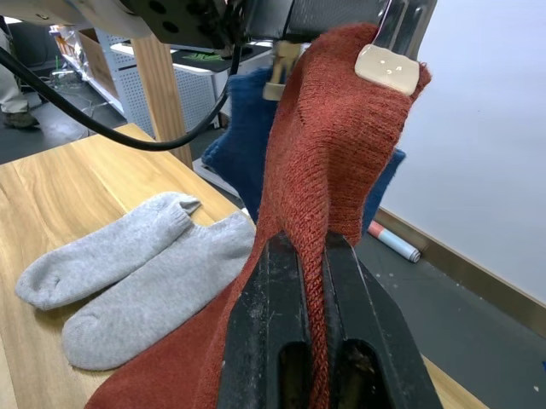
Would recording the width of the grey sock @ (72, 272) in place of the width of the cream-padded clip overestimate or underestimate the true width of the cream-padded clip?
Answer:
overestimate
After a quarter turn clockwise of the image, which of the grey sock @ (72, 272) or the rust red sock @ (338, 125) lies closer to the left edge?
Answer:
the grey sock
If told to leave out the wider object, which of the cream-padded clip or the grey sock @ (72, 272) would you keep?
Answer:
the cream-padded clip
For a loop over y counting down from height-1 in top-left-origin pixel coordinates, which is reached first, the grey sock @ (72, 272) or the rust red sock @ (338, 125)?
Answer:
the grey sock
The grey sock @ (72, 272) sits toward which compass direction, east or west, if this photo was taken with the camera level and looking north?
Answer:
west
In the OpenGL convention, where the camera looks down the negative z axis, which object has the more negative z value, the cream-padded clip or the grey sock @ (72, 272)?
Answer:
the grey sock
